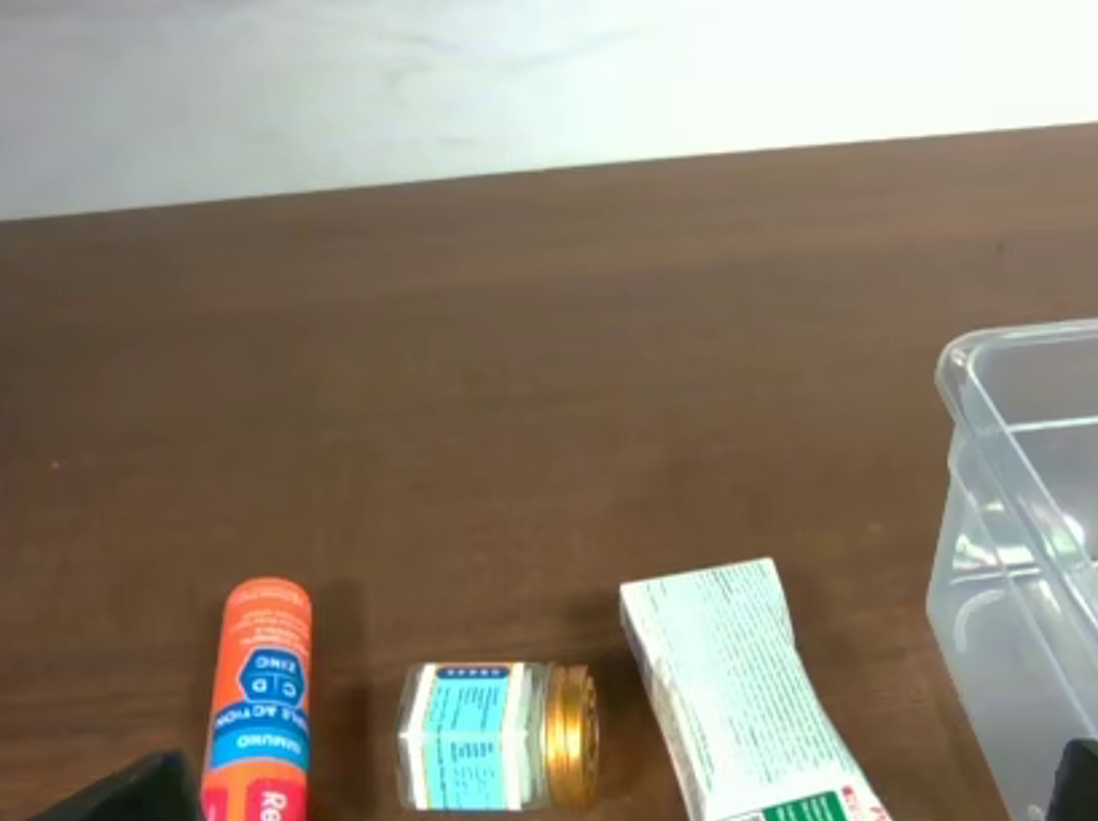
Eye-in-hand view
width of the container located at column 497, row 715? No need to be exact.
Approximately 5 cm

